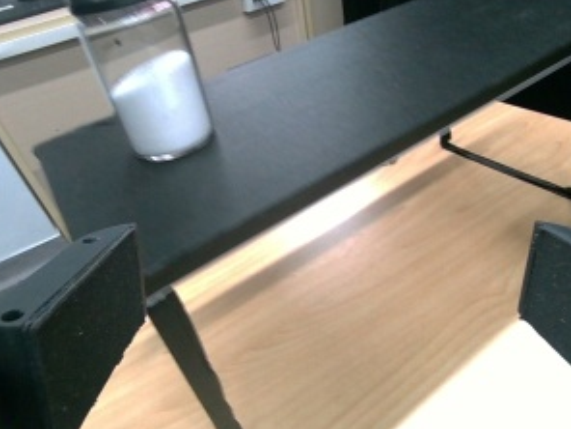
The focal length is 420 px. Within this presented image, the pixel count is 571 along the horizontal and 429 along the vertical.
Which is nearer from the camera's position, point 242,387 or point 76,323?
point 76,323

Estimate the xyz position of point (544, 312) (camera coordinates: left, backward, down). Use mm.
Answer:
(-58, -92, 22)

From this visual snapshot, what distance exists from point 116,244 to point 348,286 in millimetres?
471

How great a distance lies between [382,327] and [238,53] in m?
1.692

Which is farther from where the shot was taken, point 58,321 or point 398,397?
point 398,397

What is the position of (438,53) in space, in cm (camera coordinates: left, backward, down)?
(-15.0, -40.7, -15.7)

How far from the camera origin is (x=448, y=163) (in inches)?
28.45

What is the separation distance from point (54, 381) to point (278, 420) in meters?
0.390

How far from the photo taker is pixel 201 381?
272 millimetres

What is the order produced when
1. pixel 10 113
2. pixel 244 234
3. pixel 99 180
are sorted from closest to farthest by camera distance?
1. pixel 244 234
2. pixel 99 180
3. pixel 10 113

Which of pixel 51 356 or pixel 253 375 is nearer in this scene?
pixel 51 356

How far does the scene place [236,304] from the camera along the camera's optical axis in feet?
1.794

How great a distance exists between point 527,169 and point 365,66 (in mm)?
408

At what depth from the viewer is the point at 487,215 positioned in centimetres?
59.9

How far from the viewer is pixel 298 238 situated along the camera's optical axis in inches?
24.79

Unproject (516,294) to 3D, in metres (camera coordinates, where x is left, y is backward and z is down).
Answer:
(-0.267, -0.483, 0.093)

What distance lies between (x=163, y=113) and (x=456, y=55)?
28.5 cm

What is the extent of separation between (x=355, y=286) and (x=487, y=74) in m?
0.292

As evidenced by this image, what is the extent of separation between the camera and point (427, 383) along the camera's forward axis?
41.6 cm

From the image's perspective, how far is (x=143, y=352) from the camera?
508 millimetres

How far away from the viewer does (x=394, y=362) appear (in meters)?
0.442

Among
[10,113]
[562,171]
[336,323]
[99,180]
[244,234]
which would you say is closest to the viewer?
[244,234]

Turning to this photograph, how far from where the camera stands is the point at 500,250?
541 millimetres
